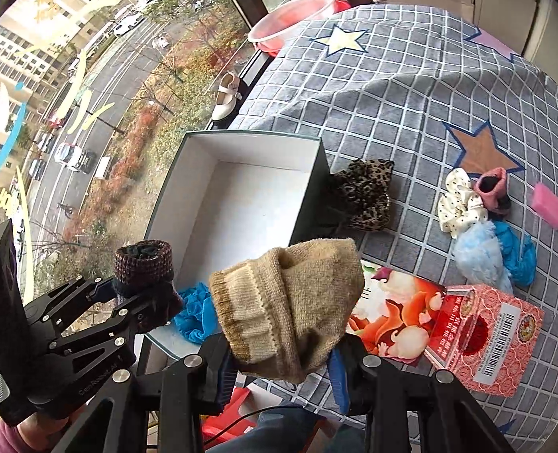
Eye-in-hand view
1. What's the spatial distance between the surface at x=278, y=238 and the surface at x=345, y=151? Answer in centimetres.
About 16.2 centimetres.
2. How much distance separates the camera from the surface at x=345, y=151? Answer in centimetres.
About 34.6 centimetres.
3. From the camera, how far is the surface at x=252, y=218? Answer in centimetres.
About 36.3 centimetres.
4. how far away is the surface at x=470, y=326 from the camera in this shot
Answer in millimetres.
About 125 millimetres.
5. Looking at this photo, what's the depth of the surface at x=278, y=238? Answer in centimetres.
About 34.2 centimetres.
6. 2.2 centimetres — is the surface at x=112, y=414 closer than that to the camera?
No.
